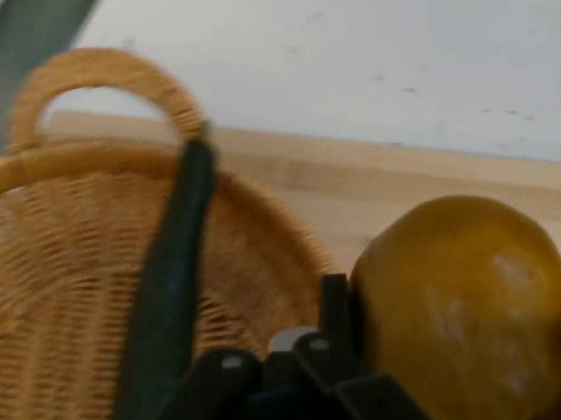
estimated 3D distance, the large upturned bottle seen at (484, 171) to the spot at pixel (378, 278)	not visible
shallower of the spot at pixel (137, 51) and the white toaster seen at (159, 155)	can't see any white toaster
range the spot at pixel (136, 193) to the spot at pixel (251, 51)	7.3 inches
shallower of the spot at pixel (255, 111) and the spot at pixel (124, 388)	the spot at pixel (124, 388)
